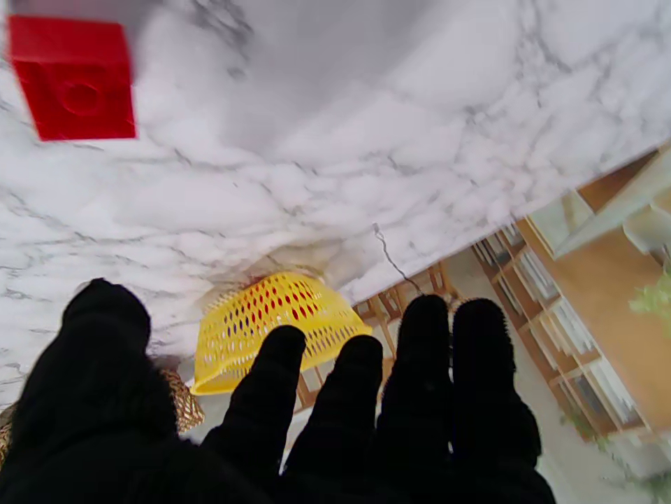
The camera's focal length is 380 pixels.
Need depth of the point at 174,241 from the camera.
It's 24.5cm away.
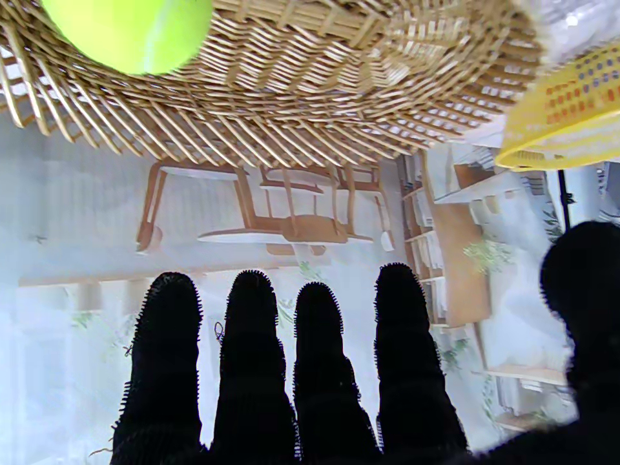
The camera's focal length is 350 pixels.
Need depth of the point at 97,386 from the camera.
It's 47.8cm away.
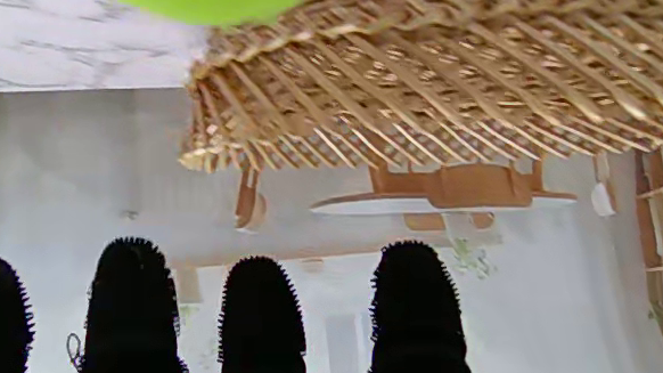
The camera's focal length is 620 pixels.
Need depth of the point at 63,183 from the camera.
It's 65.6cm away.
